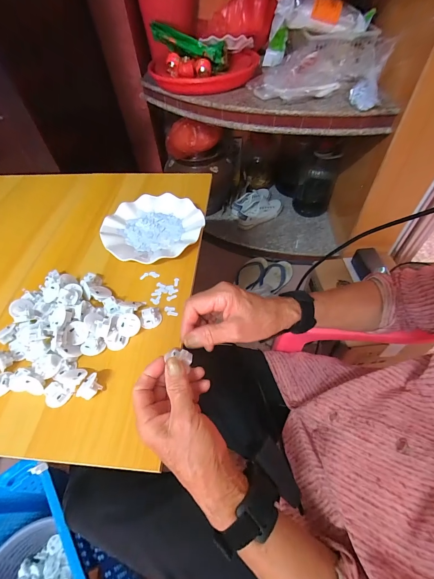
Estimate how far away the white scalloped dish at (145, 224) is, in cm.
52.4
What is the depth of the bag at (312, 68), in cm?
75.2
